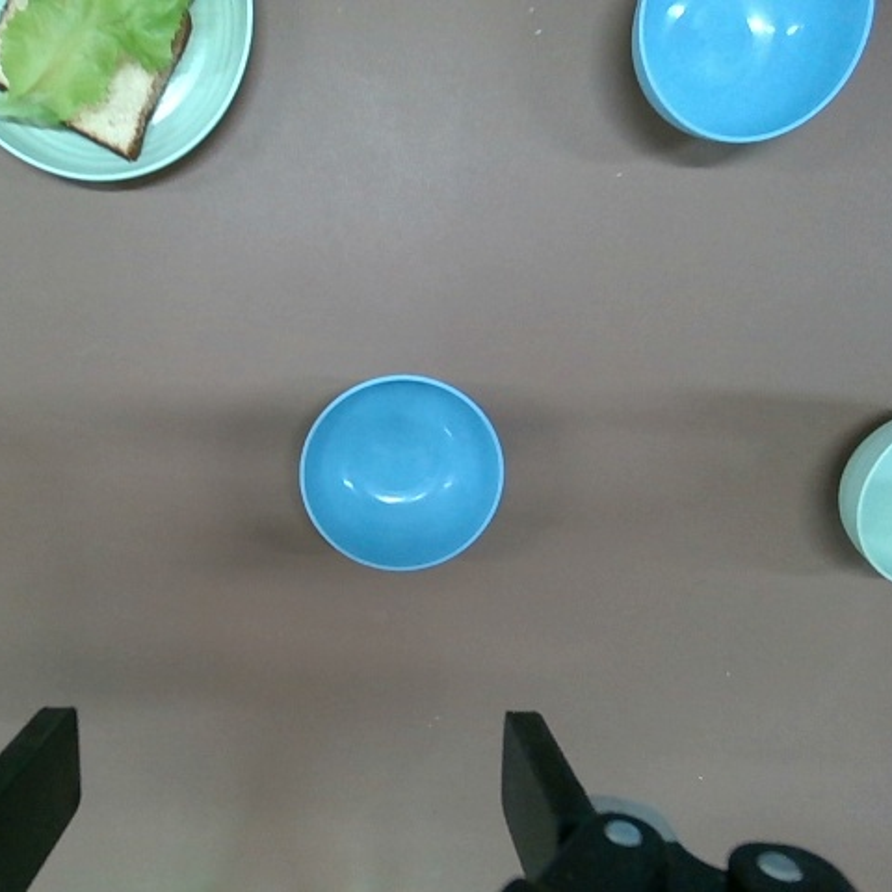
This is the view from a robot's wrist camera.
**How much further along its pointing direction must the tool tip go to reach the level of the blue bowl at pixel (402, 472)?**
365 mm.

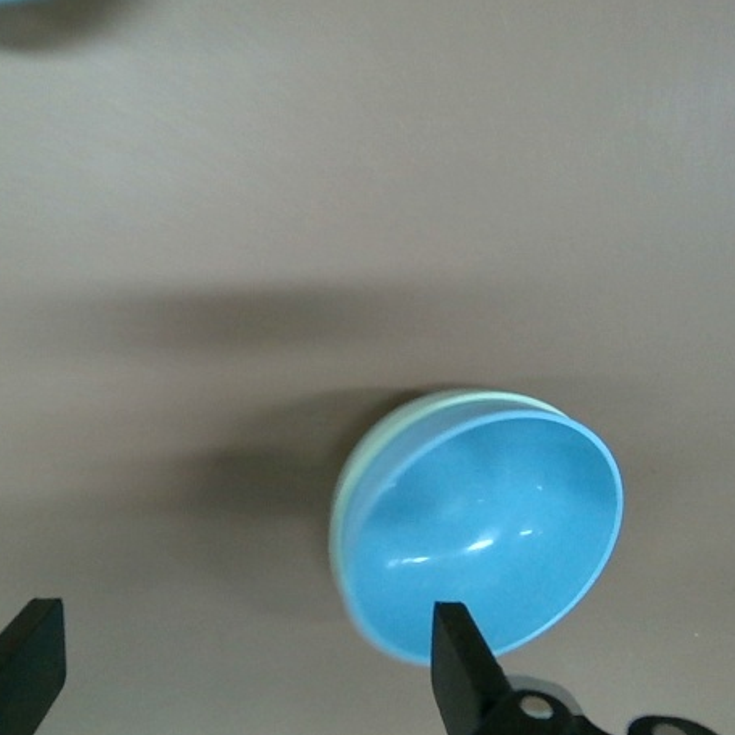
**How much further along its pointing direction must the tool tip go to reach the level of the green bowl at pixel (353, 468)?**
131 mm.

